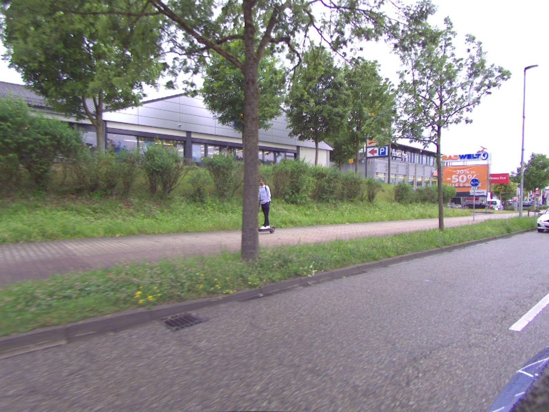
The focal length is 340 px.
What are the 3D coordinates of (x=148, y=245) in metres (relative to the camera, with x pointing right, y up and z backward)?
(-3.42, -1.02, -9.03)

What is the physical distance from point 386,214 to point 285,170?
7011 millimetres

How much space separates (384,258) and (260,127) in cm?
457

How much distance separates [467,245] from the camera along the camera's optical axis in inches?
501

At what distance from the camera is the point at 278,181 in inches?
786

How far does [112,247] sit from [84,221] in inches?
104

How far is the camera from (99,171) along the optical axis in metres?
13.2

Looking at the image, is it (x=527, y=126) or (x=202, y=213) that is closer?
(x=202, y=213)

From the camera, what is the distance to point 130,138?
2799cm

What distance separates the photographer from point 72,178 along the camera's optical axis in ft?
42.9

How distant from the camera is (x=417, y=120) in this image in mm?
13132

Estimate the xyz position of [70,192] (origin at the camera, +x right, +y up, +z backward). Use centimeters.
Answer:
(-791, 52, -1280)

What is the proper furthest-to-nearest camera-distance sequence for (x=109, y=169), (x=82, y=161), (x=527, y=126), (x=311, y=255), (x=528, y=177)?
1. (x=528, y=177)
2. (x=527, y=126)
3. (x=109, y=169)
4. (x=82, y=161)
5. (x=311, y=255)

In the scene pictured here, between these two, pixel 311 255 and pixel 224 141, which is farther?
pixel 224 141

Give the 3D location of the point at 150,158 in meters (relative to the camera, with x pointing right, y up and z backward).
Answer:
(-5.32, 1.98, -14.34)

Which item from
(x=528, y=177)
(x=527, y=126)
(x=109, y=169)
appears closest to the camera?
(x=109, y=169)

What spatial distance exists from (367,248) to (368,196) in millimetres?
19783

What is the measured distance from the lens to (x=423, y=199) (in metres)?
33.5

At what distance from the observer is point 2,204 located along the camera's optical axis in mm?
10930

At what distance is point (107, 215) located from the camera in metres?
10.5

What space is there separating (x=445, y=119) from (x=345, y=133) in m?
21.7

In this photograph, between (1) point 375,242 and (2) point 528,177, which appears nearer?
(1) point 375,242

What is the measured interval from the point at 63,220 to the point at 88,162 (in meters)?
4.35
